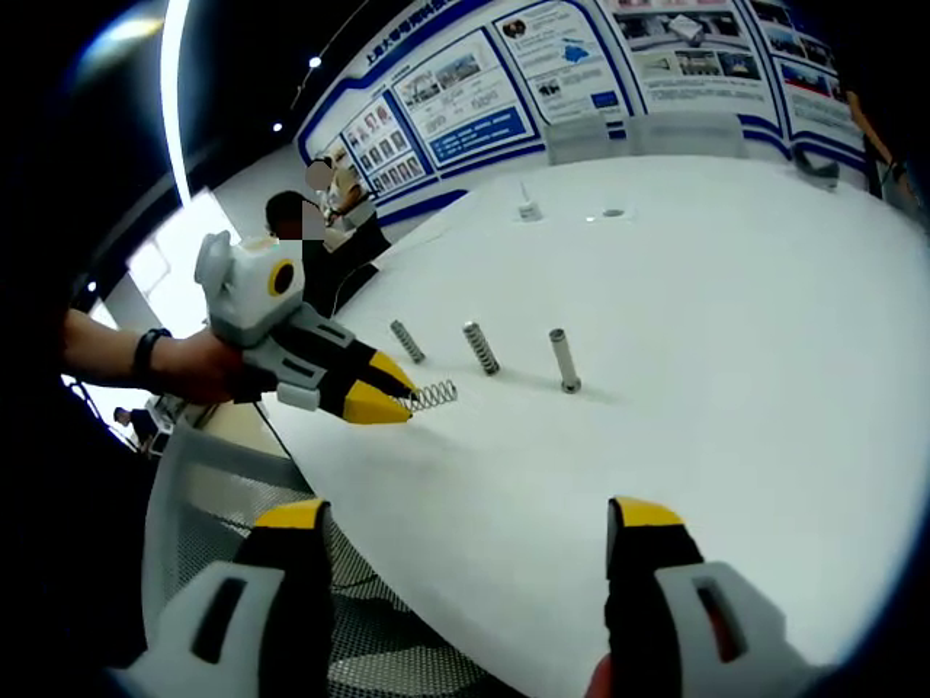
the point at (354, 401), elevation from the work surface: 9.0 cm
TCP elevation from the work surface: 7.5 cm
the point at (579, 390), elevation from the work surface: 0.0 cm
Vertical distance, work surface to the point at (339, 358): 10.3 cm
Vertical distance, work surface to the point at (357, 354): 9.7 cm
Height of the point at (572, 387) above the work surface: 0.0 cm
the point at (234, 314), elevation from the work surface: 18.4 cm
